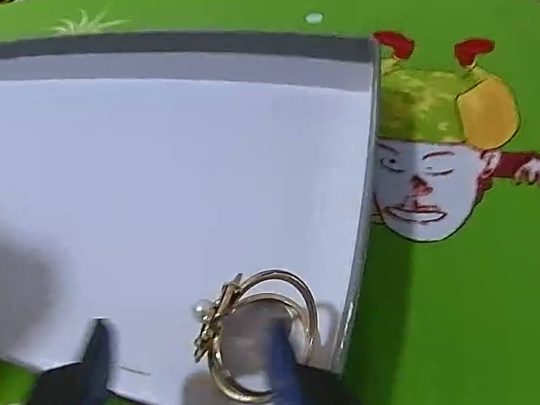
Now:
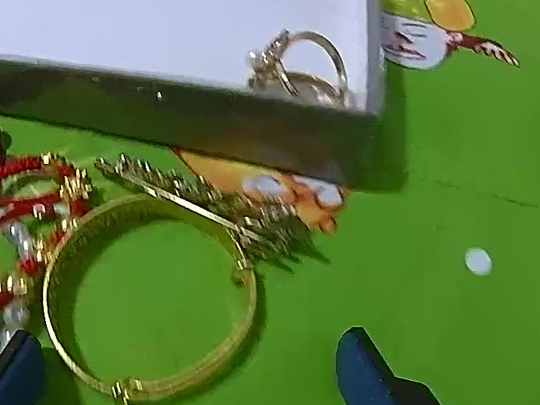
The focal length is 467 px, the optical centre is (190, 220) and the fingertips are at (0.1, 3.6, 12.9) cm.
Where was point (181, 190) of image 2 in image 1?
out of view
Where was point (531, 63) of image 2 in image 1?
out of view
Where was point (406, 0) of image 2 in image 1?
[433, 107]
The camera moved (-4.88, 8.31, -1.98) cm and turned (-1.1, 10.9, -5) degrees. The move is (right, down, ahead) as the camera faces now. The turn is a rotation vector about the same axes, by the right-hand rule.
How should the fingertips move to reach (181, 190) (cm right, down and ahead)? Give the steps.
In image 1: out of view, so can't triangulate
Depth ~ 14.3 cm
Right of the camera = (x - centre x) * depth / focal length = (181 - 190) * 14.3 / 467 = -0.3 cm
Down from the camera = (y - centre y) * depth / focal length = (190 - 220) * 14.3 / 467 = -0.9 cm
From the fingertips = (right, down, depth) - fingertips = (-0.3, -0.9, 14.3) - (0.1, 3.6, 12.9) = (-0.4, -4.5, 1.4) cm
Between the fingers? no
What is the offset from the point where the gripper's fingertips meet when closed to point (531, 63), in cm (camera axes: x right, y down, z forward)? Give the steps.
In image 1: out of view, so can't triangulate
Depth ~ 20.7 cm
Right of the camera ~ 19.9 cm
Down from the camera ~ -9.2 cm
From the fingertips = (right, down, depth) - fingertips = (19.9, -9.2, 20.7) - (0.1, 3.6, 12.9) = (19.8, -12.8, 7.8) cm
Between the fingers? no
